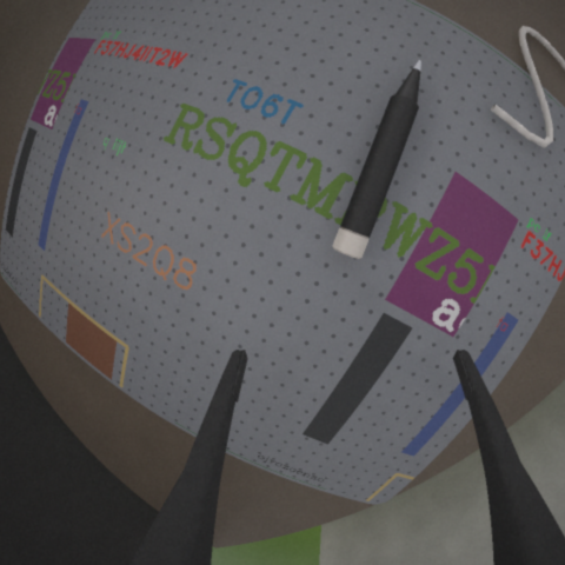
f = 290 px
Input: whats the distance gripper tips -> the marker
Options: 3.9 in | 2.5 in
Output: 3.9 in
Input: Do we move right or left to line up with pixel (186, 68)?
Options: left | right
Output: left
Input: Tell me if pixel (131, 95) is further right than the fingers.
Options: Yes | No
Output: No
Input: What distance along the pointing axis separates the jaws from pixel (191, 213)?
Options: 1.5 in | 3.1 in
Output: 3.1 in
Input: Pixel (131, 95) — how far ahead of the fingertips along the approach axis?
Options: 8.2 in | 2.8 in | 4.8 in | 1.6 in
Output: 4.8 in
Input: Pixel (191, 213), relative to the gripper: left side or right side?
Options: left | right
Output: left
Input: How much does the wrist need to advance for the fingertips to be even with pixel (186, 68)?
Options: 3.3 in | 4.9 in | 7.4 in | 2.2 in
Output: 4.9 in
